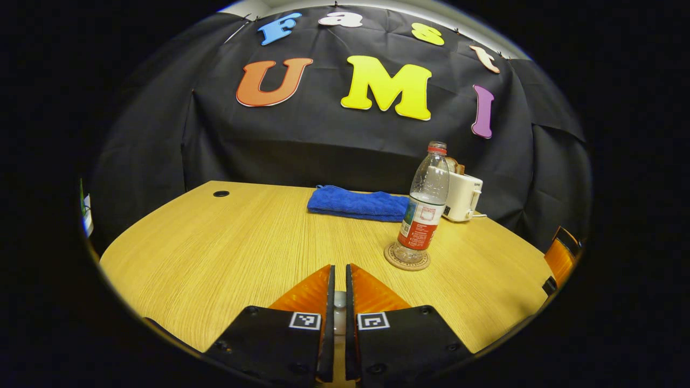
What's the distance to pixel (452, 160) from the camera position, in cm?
48.3
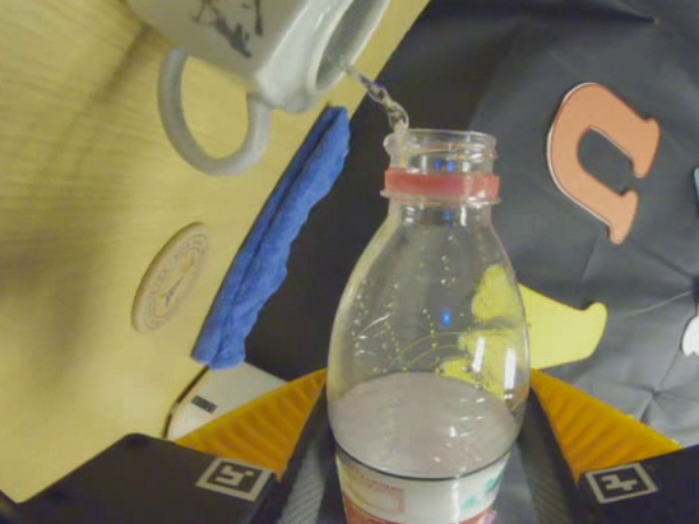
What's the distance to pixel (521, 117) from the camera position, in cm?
69.6
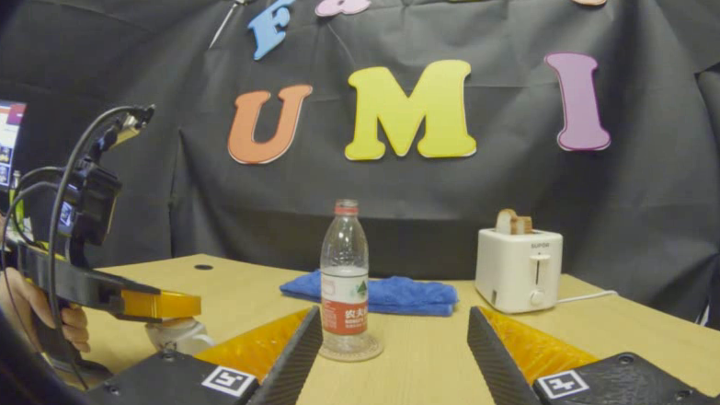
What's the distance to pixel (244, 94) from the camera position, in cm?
105.0
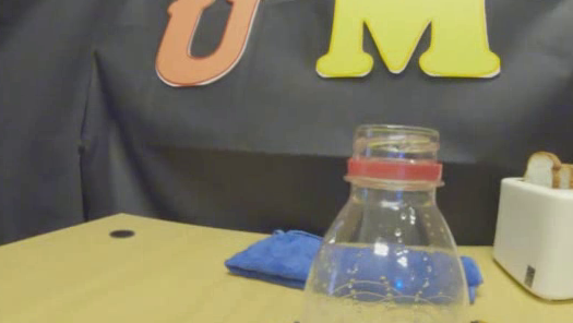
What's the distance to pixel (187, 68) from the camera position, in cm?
87.8
